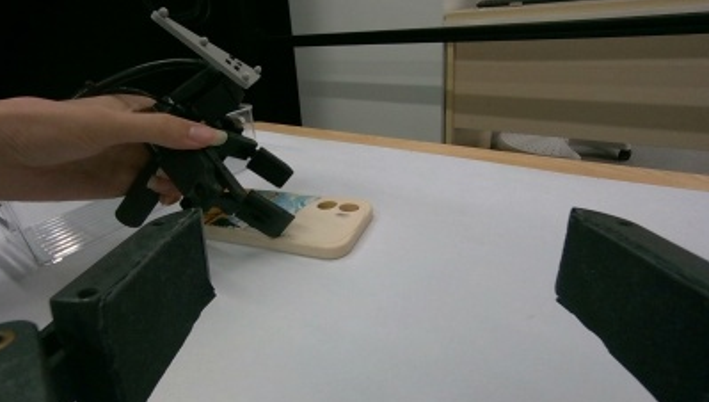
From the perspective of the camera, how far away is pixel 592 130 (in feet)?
4.288

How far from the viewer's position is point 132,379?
0.208ft

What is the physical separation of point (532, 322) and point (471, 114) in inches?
54.78

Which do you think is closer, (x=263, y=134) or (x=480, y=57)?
(x=263, y=134)

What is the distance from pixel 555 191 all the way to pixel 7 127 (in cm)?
41.8

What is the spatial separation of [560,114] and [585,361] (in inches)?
52.82

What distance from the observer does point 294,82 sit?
1587 millimetres

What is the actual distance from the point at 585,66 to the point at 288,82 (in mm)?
1076

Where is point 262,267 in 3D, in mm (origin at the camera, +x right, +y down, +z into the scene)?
(-70, 50, 291)

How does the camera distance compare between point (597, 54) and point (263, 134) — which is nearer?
point (263, 134)

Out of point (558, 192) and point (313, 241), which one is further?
point (558, 192)

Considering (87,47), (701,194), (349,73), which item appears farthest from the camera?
(349,73)

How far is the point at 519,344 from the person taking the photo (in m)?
0.207

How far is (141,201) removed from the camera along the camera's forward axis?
0.312 meters

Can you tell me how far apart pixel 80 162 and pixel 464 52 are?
138.0cm

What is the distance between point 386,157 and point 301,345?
0.294 meters

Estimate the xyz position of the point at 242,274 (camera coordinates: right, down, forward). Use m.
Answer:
(-0.083, 0.054, 0.284)

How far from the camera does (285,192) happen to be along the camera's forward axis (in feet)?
1.227

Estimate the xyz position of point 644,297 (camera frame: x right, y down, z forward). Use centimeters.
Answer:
(5.4, 1.8, 7.2)

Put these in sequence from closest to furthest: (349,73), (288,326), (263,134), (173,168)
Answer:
(288,326) < (173,168) < (263,134) < (349,73)

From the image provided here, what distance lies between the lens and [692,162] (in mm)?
1725

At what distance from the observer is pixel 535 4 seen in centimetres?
127.6

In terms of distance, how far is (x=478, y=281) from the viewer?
25.5 cm
